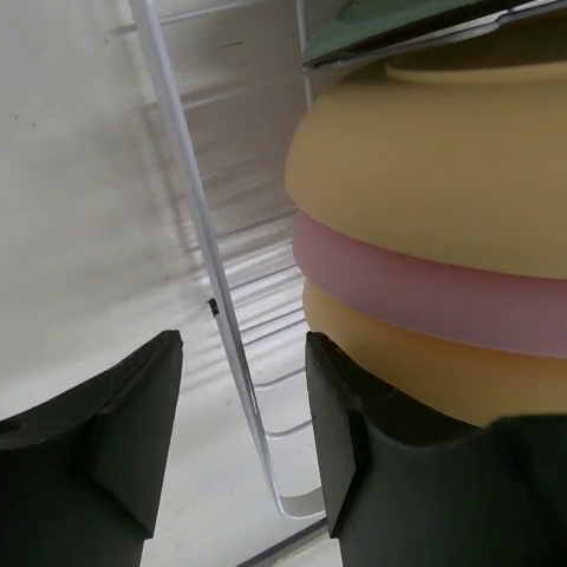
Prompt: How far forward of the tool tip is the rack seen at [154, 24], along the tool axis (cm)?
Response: 10.5 cm

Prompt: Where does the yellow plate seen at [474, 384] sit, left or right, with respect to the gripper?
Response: Right

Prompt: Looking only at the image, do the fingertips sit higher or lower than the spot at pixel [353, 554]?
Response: Higher

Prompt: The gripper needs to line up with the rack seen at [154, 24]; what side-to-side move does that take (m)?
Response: 0.033 m to the left

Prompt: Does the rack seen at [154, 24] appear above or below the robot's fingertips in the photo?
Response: Above

